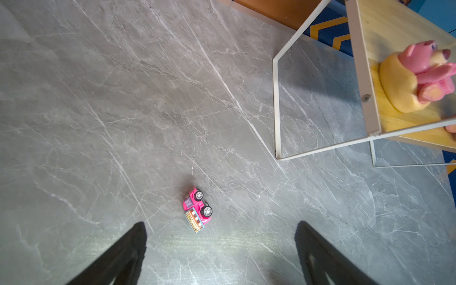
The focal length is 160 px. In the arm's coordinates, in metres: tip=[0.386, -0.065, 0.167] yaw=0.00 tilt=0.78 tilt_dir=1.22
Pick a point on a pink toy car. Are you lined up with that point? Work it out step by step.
Pink toy car: at (197, 209)
Going straight down, the gripper lands at: (189, 205)
Gap right in the image ~ 0.012 m
Gap up in the image ~ -0.006 m
Image right, in the arm's axes = (cos(yaw), sin(yaw)) = (cos(0.00), sin(0.00)) = (1.000, 0.000)
Image up, in the arm's axes = (-sin(yaw), cos(yaw)) = (0.000, 1.000)
Move = gap right * image right + gap up * image up = 0.012 * (1.000, 0.000) + (-0.006) * (0.000, 1.000) = (0.012, -0.006) m
Goal = tip + move = (0.386, -0.065) + (0.012, -0.006) = (0.398, -0.071) m
Distance to move = sqrt(0.012**2 + (-0.006)**2) = 0.013 m
Lined up (within 0.02 m)? 0.013 < 0.02, so yes
